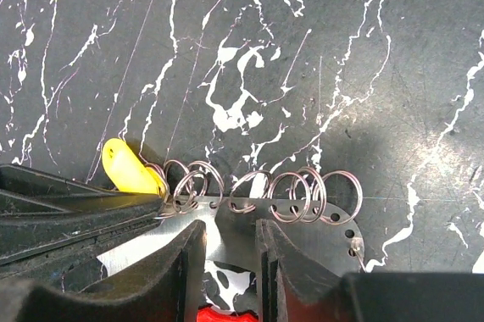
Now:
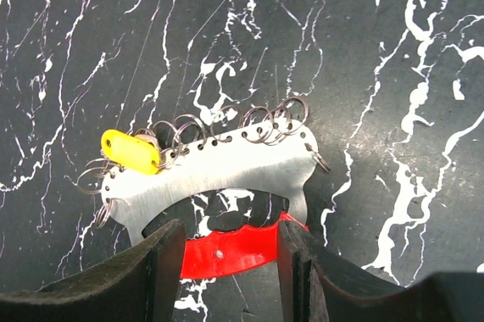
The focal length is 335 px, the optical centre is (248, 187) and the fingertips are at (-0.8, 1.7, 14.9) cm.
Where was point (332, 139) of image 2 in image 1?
[391, 167]
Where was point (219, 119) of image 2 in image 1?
[237, 124]
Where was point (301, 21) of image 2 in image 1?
out of view
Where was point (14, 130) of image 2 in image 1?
out of view
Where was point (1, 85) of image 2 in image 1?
out of view
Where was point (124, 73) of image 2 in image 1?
[119, 53]
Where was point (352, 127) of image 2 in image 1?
[423, 153]
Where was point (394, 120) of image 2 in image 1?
out of view
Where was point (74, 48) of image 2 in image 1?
[59, 17]
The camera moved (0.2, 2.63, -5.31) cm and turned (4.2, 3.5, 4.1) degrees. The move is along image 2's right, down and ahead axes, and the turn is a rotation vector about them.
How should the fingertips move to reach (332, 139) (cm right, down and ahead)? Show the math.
Same point in image 1: (391, 167)
Lens distortion: small
Without the rotation = (391, 167) rotated by (-4.2, -3.5, -4.1) degrees = (366, 183)
Parallax in y = 183 - 139 = 44 px
Pixels from centre = 183 - 187 = -4 px
Depth = (focal length · move down - pixels from centre · move ahead) / parallax = (335 · 2.63 - (-4) · (-5.31)) / 44 = (881.05 - 21.24) / 44 = 859.81 / 44 = 19.5 cm
Right of the camera = (x - centre x) · depth / focal length = (332 - 248) · 19.5 / 335 = 4.9 cm
Down from the camera = (y - centre y) · depth / focal length = (139 - 187) · 19.5 / 335 = -2.8 cm
From the fingertips = (right, down, depth) - fingertips = (4.9, -2.8, 19.5) - (-0.8, 1.7, 14.9) = (5.7, -4.5, 4.6) cm
Between the fingers? no
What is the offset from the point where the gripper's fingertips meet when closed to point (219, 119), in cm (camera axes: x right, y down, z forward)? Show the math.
Same point in image 1: (237, 124)
Lens distortion: small
Without the rotation = (237, 124) rotated by (-4.2, -3.5, -4.1) degrees = (213, 151)
Parallax in y = 151 - 119 = 32 px
Pixels from centre = 151 - 187 = -36 px
Depth = (focal length · move down - pixels from centre · move ahead) / parallax = (335 · 2.63 - (-36) · (-5.31)) / 32 = (881.05 - 191.16) / 32 = 689.89 / 32 = 21.6 cm
Right of the camera = (x - centre x) · depth / focal length = (219 - 248) · 21.6 / 335 = -1.9 cm
Down from the camera = (y - centre y) · depth / focal length = (119 - 187) · 21.6 / 335 = -4.4 cm
From the fingertips = (right, down, depth) - fingertips = (-1.9, -4.4, 21.6) - (-0.8, 1.7, 14.9) = (-1.1, -6.1, 6.7) cm
Between the fingers? no
